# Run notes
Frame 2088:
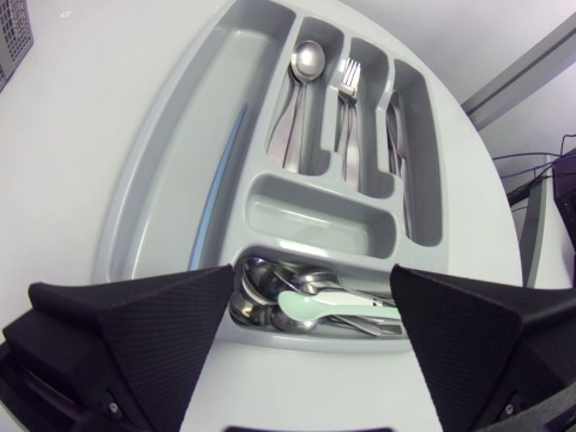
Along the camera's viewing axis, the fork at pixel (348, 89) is 31.1 centimeters out.
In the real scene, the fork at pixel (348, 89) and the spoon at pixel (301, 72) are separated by 6.7 centimeters, point to point.
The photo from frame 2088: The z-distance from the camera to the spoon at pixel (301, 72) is 28.3 centimeters.
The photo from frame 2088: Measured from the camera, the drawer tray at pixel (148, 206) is 19.7 centimeters away.
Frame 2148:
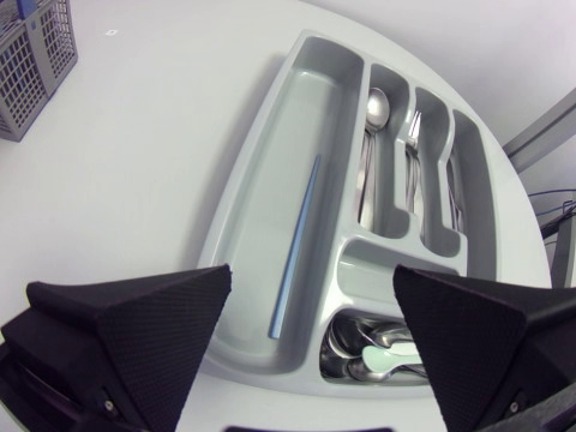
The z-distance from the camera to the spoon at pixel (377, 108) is 29.9 centimeters.
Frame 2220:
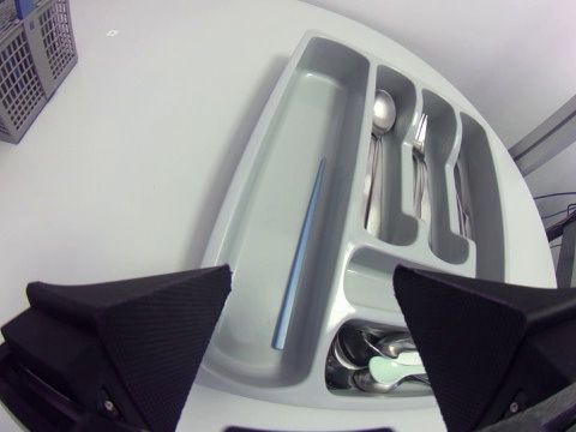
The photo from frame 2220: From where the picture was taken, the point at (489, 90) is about 51.0 centimeters away.
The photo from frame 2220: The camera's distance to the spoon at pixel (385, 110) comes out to 29.2 centimeters.
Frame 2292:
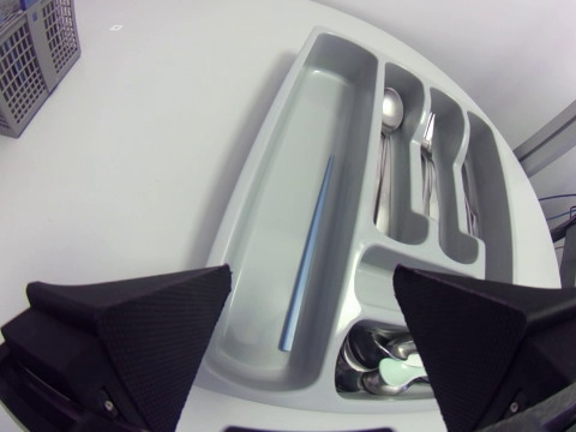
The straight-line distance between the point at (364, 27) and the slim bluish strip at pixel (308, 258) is 46.8 centimeters.
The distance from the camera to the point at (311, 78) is 29.8 centimeters.
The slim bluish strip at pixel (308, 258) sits 20.7 centimeters from the camera.
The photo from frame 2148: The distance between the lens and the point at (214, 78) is 27.9 centimeters.
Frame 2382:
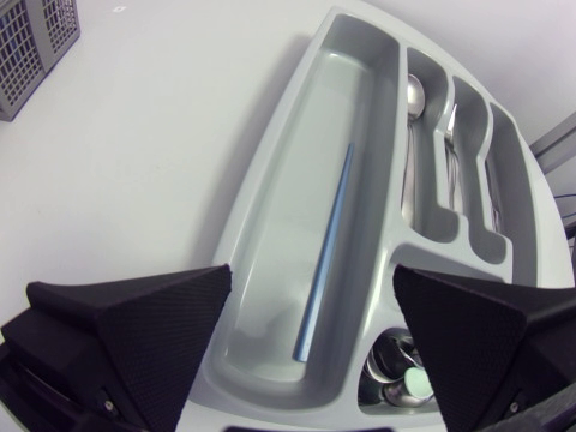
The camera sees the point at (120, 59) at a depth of 20.6 centimeters.
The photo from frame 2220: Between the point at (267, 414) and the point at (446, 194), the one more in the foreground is the point at (267, 414).
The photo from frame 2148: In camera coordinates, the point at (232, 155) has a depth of 24.7 centimeters.
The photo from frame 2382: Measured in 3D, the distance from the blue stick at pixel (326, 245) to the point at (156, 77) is 21.0 centimeters.
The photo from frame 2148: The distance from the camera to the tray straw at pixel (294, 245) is 22.5 centimeters.
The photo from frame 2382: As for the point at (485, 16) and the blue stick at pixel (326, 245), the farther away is the point at (485, 16).
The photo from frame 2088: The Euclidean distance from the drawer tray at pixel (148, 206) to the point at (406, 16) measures 64.9 centimeters.
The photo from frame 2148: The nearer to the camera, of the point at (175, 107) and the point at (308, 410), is the point at (308, 410).
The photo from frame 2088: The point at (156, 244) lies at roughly 19.2 centimeters from the camera.
